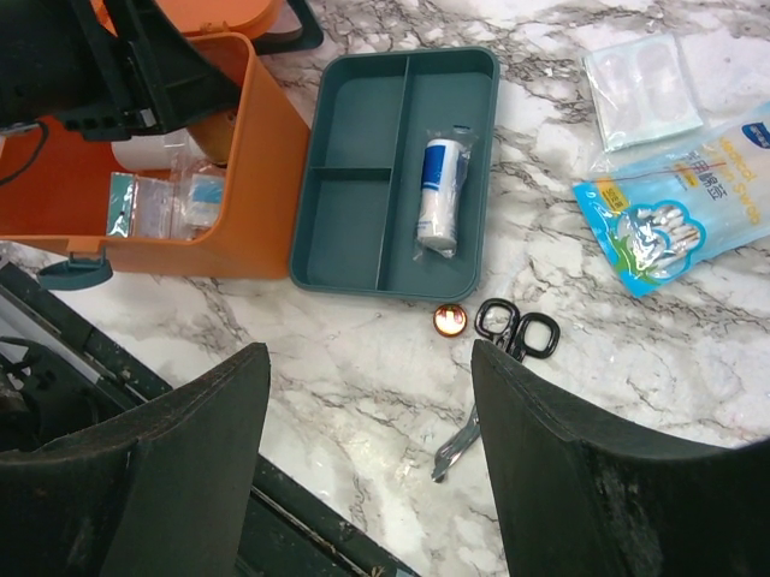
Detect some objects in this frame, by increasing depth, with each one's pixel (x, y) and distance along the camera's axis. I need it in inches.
1. clear plastic packet: [656, 218]; 13.2 in
2. black scissors: [510, 339]; 14.0 in
3. clear plastic packet: [641, 91]; 14.3 in
4. clear plastic packet: [448, 153]; 14.6 in
5. clear plastic packet: [153, 209]; 16.2 in
6. orange plastic box: [59, 204]; 16.2 in
7. green divided tray: [375, 116]; 16.9 in
8. clear plastic packet: [184, 159]; 17.0 in

